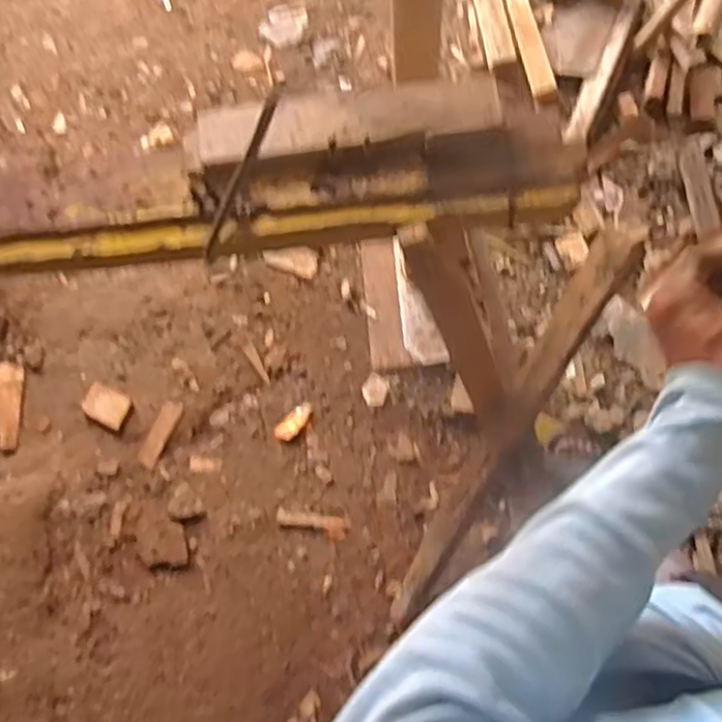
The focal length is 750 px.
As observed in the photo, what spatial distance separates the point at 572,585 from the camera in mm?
401

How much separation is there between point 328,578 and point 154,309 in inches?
26.42

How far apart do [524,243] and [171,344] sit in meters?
0.778

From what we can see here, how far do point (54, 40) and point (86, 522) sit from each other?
1.184 meters

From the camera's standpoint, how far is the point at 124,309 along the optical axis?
162.3cm

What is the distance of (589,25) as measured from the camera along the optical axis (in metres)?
1.700

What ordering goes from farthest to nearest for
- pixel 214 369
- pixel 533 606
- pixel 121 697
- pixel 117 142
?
pixel 117 142, pixel 214 369, pixel 121 697, pixel 533 606

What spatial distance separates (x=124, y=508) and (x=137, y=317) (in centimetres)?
40.3

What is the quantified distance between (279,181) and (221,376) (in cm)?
82.5

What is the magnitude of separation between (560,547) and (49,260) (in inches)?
24.68

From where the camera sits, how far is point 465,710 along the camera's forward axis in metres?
0.368

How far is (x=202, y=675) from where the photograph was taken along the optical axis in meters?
1.401

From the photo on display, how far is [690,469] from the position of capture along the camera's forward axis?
1.387ft

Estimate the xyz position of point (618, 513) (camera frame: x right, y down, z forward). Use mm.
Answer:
(150, 88, 423)

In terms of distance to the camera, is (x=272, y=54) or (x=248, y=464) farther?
(x=272, y=54)

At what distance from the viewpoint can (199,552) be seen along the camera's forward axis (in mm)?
1466

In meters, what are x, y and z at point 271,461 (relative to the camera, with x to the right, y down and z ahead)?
(-0.176, 0.203, 1.515)

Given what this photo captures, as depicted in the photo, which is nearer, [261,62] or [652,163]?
[652,163]

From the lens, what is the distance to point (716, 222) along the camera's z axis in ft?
5.063

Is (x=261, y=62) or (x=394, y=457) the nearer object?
(x=394, y=457)

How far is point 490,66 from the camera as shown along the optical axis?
1.719m

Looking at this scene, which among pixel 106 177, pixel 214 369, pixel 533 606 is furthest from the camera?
pixel 214 369

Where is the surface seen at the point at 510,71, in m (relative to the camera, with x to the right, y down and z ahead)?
(0.345, -0.662, 1.698)
